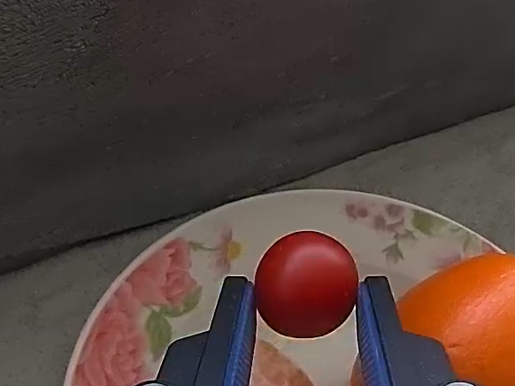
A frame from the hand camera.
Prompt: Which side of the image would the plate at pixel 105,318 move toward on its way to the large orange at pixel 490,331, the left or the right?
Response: right

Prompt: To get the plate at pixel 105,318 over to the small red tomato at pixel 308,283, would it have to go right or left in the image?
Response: right

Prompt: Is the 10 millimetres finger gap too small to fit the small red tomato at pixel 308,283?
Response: Yes

